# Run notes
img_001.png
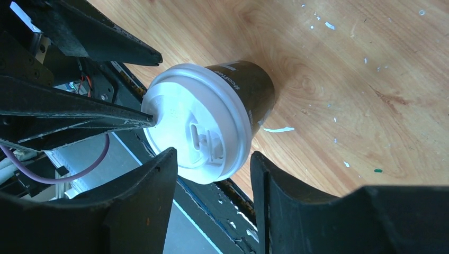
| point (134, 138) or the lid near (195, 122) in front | The lid near (195, 122). |
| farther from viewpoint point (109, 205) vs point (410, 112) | Point (410, 112). |
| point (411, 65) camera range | 6.2 inches. |
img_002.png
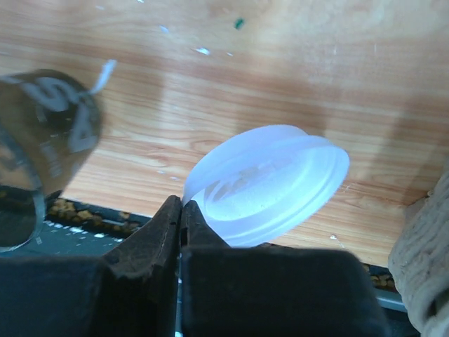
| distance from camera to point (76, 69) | 7.5 inches. |
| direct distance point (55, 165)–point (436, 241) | 7.3 inches. |
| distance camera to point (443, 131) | 7.4 inches. |
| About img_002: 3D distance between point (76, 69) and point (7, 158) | 3.9 inches. |
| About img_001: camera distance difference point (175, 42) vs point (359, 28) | 3.9 inches. |
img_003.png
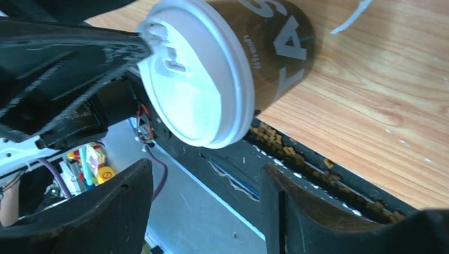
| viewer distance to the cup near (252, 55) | 6.2 inches. |
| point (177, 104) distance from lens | 6.8 inches. |
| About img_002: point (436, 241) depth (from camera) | 6.0 inches. |
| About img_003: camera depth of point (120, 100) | 17.4 inches. |
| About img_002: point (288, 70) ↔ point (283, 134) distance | 2.3 inches. |
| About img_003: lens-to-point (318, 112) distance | 9.2 inches. |
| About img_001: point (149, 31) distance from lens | 11.1 inches. |
